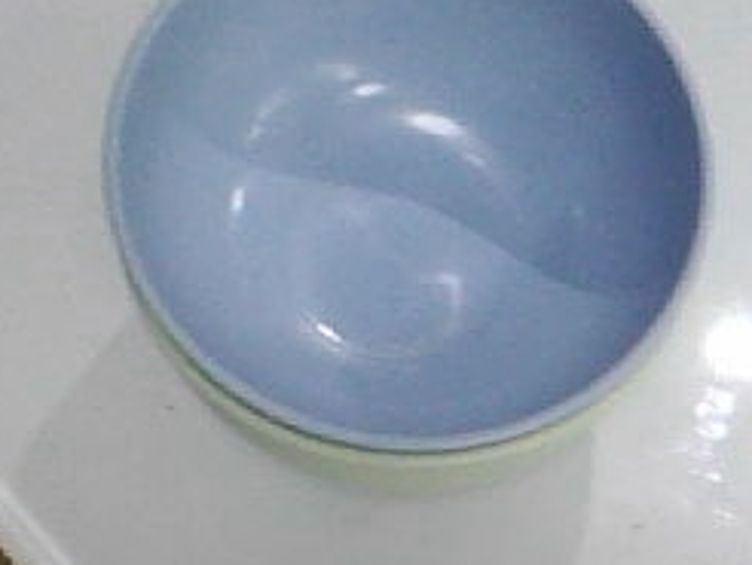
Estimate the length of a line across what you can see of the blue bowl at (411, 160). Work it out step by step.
Physical size: about 13.2 cm
Opposite edges: (108, 175), (701, 175)
Size in the image = 701 - 108 = 593 px
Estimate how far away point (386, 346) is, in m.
0.376
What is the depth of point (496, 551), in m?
0.372
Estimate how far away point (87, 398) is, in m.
0.384
